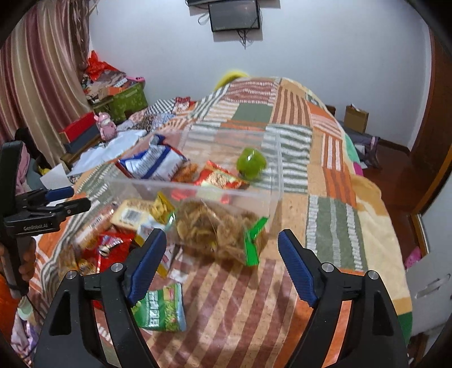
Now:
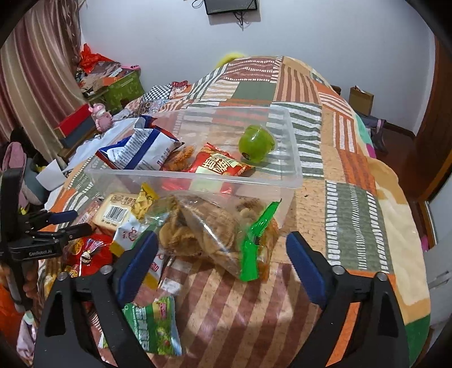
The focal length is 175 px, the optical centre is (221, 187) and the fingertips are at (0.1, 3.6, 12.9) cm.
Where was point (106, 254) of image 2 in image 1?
[125, 248]
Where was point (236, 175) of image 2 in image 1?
[233, 188]
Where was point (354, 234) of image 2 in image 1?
[331, 239]
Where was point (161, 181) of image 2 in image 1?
[172, 191]
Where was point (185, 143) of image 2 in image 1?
[190, 160]
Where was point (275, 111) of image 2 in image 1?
[270, 133]
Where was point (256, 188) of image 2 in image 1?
[249, 200]
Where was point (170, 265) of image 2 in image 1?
[177, 258]
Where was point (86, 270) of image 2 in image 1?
[104, 262]
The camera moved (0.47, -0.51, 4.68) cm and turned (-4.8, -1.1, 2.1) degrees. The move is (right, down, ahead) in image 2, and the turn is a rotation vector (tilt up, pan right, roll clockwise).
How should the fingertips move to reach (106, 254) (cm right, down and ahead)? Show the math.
Match in image 1: (125, 248)
Lens distortion: too large to triangulate
Depth ≈ 14.2 cm
Right of the camera ≈ -11.8 cm
Down from the camera ≈ 6.8 cm
From the fingertips = (right, down, depth) - fingertips = (-11.8, 6.8, 14.2) - (0.1, 3.6, 12.9) = (-11.9, 3.2, 1.3) cm
Between the fingers? no
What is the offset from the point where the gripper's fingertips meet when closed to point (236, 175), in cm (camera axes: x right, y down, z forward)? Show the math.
Match in image 1: (233, 188)
Lens distortion: small
With the camera's turn undone = (233, 188) rotated by (4.8, 1.1, -2.1) degrees = (236, 173)
Shift in y = 173 - 175 = -2 px, too small to triangulate
Depth ≈ 21.2 cm
Right of the camera = (x - centre x) * depth / focal length = (236 - 221) * 21.2 / 175 = 1.8 cm
Down from the camera = (y - centre y) * depth / focal length = (175 - 187) * 21.2 / 175 = -1.5 cm
From the fingertips = (right, down, depth) - fingertips = (1.8, -1.5, 21.2) - (0.1, 3.6, 12.9) = (1.7, -5.1, 8.3) cm
Between the fingers? no
